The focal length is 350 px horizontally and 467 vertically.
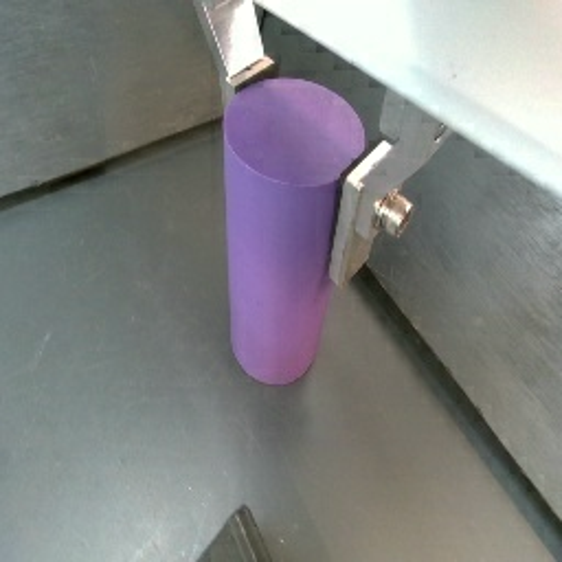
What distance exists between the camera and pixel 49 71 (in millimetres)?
224

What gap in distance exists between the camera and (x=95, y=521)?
0.146 m

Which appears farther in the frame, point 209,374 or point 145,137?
point 145,137

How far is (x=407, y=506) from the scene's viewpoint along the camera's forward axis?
160 millimetres

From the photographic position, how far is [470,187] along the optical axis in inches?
7.36

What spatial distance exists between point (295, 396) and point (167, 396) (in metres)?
0.066

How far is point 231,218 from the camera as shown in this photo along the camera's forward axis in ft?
0.446

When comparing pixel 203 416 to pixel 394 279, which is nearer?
pixel 203 416

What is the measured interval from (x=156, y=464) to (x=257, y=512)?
50 mm

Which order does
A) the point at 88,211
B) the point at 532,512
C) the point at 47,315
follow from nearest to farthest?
1. the point at 532,512
2. the point at 47,315
3. the point at 88,211

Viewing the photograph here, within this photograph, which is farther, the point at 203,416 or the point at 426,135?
the point at 203,416

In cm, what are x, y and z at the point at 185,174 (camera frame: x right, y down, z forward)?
(-6.6, -6.1, 25.6)

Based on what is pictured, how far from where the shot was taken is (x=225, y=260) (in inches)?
8.67

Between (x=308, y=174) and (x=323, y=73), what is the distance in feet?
0.524

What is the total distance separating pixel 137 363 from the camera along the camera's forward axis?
0.597 ft

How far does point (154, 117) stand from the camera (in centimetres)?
25.7

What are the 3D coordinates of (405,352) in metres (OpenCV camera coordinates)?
(0.076, 0.030, 0.199)

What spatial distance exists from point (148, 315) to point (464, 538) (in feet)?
0.591

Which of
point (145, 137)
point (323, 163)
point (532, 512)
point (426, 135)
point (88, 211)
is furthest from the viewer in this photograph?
point (145, 137)

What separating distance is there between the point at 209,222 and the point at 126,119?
0.088 meters

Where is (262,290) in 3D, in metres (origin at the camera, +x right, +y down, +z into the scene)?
(-0.005, 0.002, 0.145)

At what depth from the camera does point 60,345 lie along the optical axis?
0.600 ft

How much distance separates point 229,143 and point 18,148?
0.183 metres
